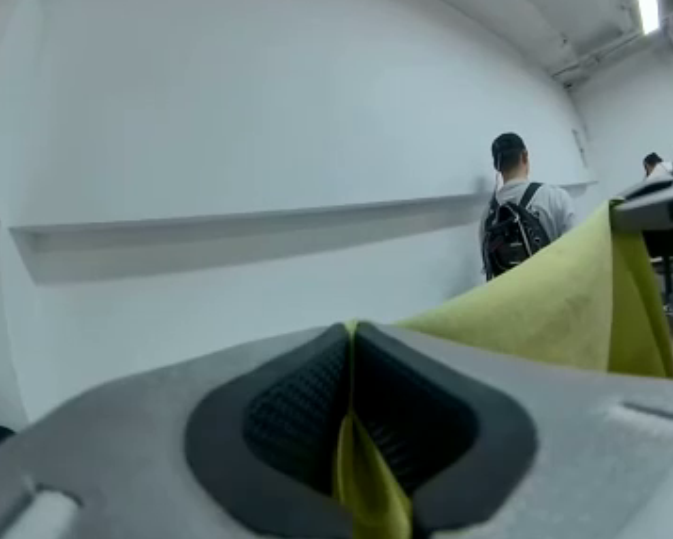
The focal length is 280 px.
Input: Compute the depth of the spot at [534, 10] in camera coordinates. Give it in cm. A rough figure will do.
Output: 144 cm
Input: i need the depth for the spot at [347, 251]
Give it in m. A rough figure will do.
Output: 1.15 m
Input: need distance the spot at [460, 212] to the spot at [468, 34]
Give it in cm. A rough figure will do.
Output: 151 cm
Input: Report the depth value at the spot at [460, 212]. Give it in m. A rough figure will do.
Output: 1.51 m
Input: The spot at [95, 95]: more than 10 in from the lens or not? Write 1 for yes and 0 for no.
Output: 1
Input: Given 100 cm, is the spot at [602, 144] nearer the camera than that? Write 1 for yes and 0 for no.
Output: 0
